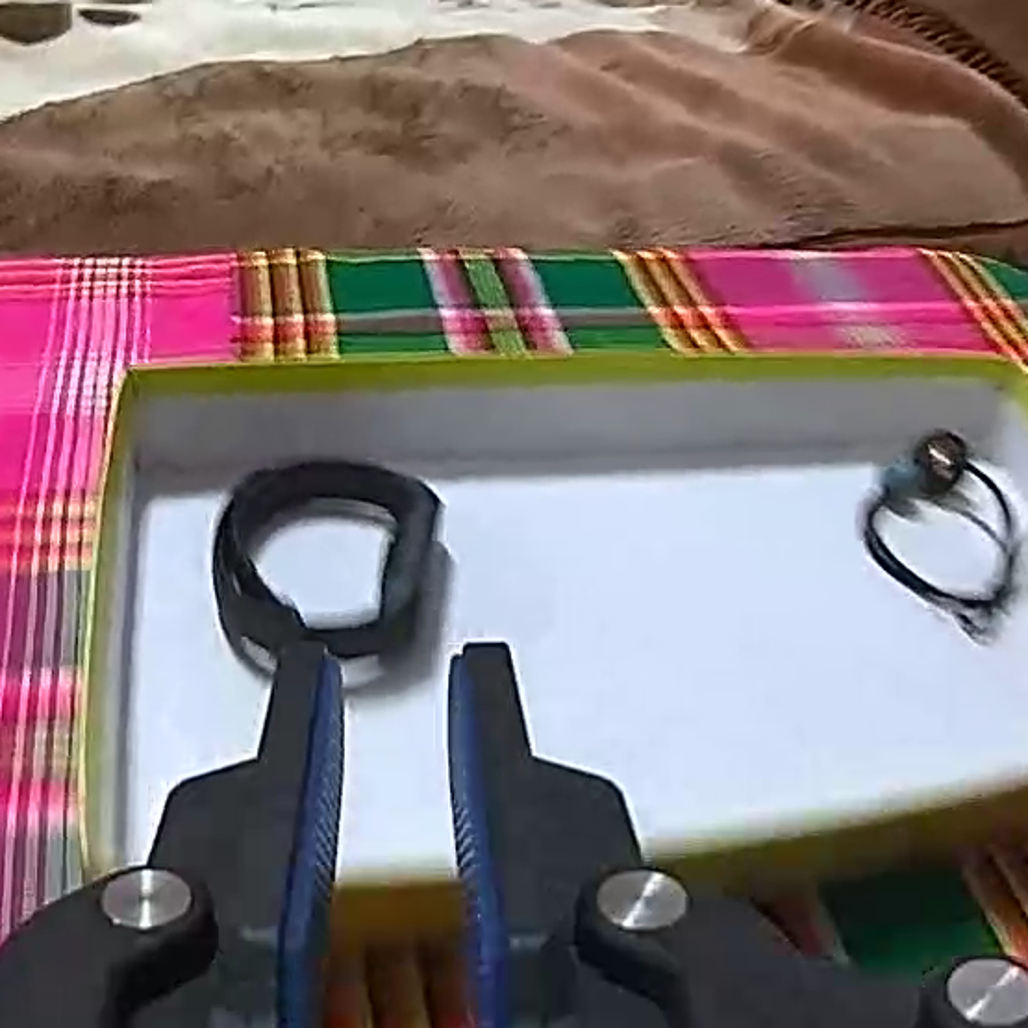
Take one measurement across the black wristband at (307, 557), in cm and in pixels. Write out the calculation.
Real size: about 5.1 cm
Endpoints: (213, 555), (428, 561)
Size in the image = sqrt((428 - 213)^2 + (561 - 555)^2) = 215 px
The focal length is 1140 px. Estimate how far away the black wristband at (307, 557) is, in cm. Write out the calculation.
Distance = focal length * real size / size in the image = 1140 * 5.1 / 215 = 27.0 cm
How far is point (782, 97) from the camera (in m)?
0.753
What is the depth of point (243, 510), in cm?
28.1
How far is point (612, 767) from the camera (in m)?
0.241
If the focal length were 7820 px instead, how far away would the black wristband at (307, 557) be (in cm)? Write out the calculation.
Distance = focal length * real size / size in the image = 7820 * 5.1 / 215 = 185.5 cm
